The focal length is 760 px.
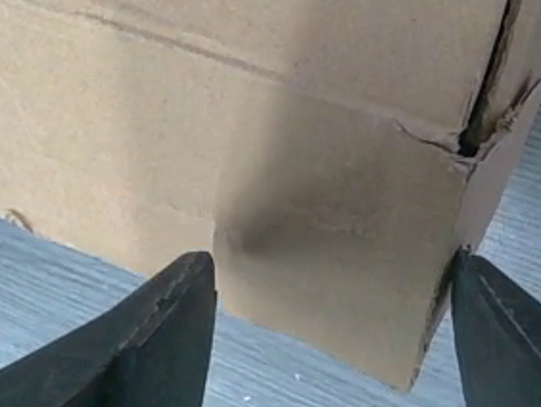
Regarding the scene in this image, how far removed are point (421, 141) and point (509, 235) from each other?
102 mm

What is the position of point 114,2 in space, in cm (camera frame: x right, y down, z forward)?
(-2.9, -3.8, 14.2)

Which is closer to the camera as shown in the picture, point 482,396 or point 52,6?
point 482,396

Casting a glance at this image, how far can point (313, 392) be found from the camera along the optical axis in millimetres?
261

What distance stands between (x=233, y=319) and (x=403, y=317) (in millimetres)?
130

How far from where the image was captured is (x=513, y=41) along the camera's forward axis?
0.392ft

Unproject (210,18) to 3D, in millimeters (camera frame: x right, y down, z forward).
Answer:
(-11, -33, 134)

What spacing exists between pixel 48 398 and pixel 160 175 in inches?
3.10

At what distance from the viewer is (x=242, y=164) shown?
0.143 metres

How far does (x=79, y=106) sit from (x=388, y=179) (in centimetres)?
6.7

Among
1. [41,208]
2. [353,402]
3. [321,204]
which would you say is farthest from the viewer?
[353,402]

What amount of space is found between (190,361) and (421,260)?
44mm

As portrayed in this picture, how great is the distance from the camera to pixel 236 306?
0.533 ft

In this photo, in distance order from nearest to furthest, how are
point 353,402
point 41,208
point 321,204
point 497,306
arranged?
point 497,306 < point 321,204 < point 41,208 < point 353,402

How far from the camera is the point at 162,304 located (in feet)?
0.379

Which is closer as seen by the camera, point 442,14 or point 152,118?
point 442,14

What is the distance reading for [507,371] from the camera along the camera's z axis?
9.6 cm

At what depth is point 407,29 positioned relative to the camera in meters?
0.119

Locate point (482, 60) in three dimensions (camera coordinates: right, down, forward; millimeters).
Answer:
(34, -23, 116)

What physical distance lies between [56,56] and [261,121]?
46mm

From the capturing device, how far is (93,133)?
15.9 centimetres

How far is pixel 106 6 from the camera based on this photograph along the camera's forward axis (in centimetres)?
14.3

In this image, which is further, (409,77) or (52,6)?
(52,6)
